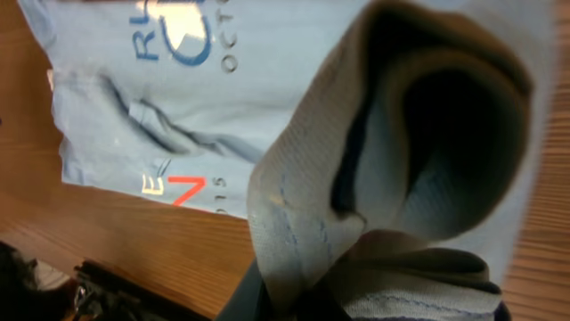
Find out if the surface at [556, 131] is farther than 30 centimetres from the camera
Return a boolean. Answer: False
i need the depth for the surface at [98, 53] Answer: It's 31.7 centimetres away.
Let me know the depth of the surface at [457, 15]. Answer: 16.4 centimetres from the camera.
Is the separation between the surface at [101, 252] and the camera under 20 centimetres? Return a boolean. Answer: False
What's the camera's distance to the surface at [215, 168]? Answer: I'd say 28.9 centimetres.
